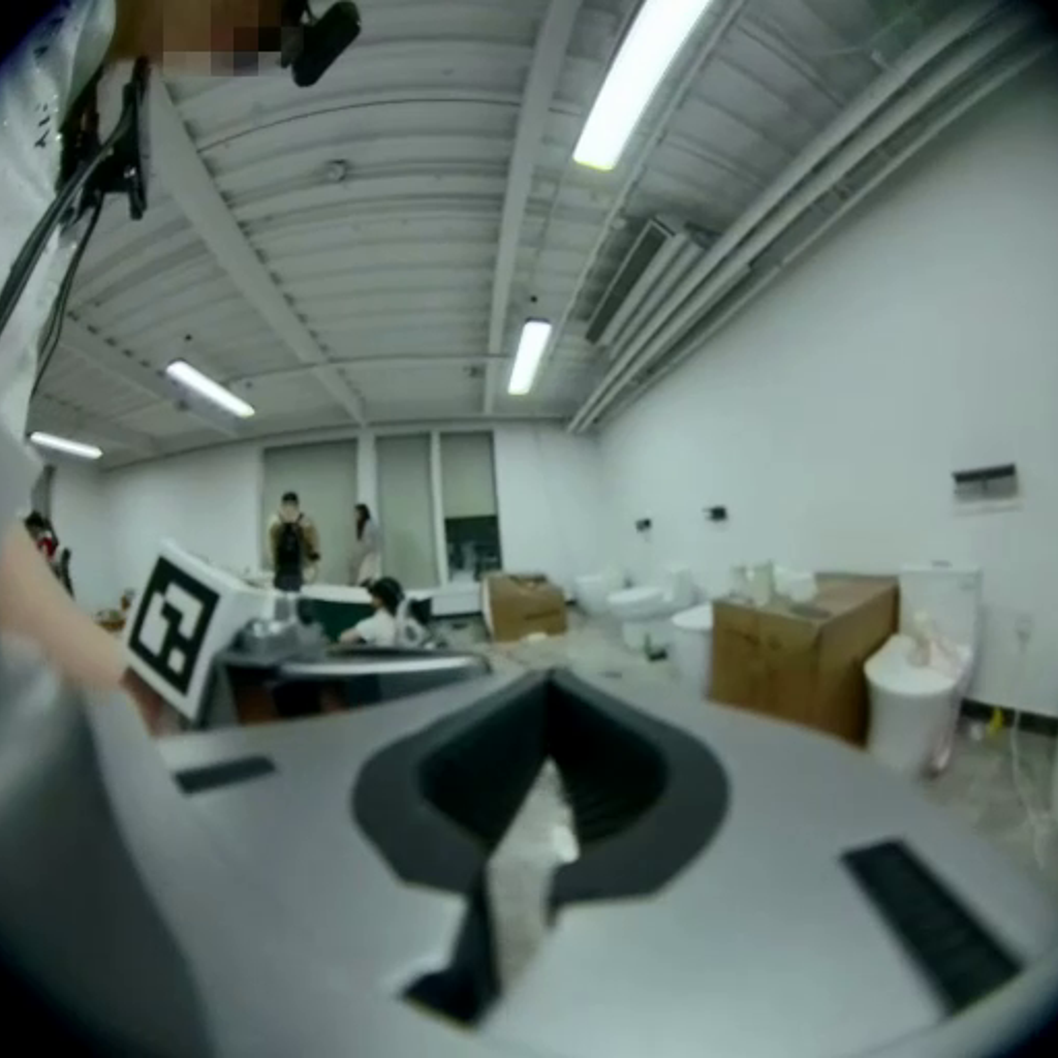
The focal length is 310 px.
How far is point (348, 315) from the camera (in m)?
2.059
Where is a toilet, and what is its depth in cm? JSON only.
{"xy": [643, 612], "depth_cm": 241.7}
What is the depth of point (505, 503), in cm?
433.6
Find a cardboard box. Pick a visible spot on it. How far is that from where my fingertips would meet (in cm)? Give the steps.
Where the fingertips would meet: pixel (530, 665), depth ≈ 10.7 cm
Cardboard box: pixel (523, 604), depth ≈ 306.4 cm
Forward = object depth - fingertip depth = 306.4 - 10.7 = 295.7 cm
Right of the fingertips ≈ -25.8 cm
Down from the fingertips ≈ 80.7 cm
Distance = √(forward² + right² + down²) = √(295.7² + (-25.8)² + 80.7²) = 307.6 cm
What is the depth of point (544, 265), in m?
1.907
